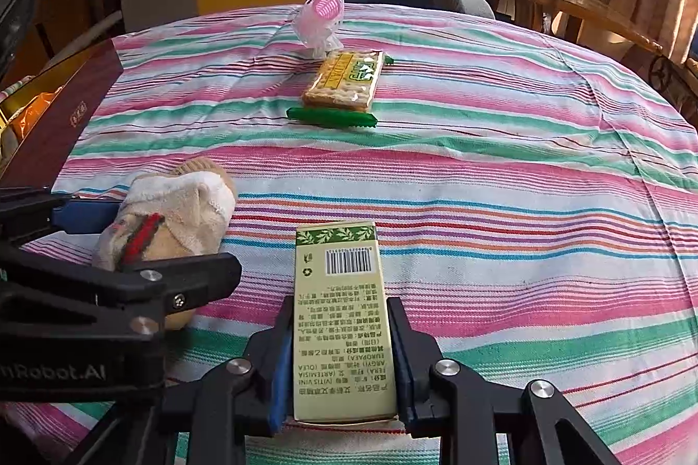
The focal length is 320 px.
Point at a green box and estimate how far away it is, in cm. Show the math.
Pixel: (341, 324)
Endpoints: (292, 325), (388, 321)
Apparent span = √((388 - 292)² + (325 - 321)²) = 96 px
True span ≈ 2.9 cm
Distance from the camera = focal length · true span / apparent span = 320 · 2.9 / 96 = 9.7 cm
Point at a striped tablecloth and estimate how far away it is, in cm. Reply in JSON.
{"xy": [524, 196], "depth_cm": 16.3}
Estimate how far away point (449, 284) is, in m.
0.132
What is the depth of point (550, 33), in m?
0.698
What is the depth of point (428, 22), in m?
0.326
